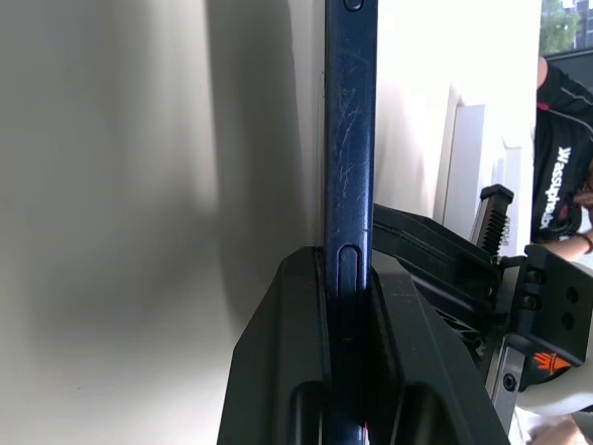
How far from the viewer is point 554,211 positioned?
996mm

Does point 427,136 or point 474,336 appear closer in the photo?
point 474,336

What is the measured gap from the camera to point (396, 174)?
20.8 cm

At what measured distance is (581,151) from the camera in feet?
3.198

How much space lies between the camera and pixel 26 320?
0.075m

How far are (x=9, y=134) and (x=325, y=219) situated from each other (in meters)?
0.060

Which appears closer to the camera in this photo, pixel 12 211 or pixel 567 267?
pixel 12 211

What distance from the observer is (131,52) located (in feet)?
0.290

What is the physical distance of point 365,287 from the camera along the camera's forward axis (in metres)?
0.076

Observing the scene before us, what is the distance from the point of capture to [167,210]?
0.097 m

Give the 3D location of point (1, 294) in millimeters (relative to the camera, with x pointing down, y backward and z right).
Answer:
(13, -72, -54)

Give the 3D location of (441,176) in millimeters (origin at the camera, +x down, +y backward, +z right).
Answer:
(-31, -266, 97)

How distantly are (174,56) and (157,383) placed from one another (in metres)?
0.081

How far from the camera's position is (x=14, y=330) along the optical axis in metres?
0.074

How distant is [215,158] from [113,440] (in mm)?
72

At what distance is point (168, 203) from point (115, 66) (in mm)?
32

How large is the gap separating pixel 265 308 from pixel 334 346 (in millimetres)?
15

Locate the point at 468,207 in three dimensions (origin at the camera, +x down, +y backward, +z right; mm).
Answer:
(-10, -275, 119)

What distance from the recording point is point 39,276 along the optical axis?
7.6cm

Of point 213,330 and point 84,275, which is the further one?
point 213,330

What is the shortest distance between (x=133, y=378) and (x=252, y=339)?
0.041 meters

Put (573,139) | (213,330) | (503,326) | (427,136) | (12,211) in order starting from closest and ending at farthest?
(12,211) < (213,330) < (503,326) < (427,136) < (573,139)

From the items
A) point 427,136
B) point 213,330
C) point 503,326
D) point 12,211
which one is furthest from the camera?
point 427,136
